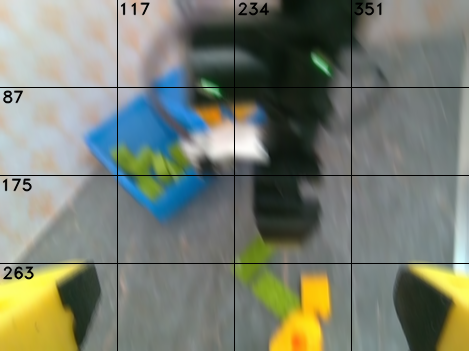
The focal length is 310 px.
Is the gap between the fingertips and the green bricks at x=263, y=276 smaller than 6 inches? no
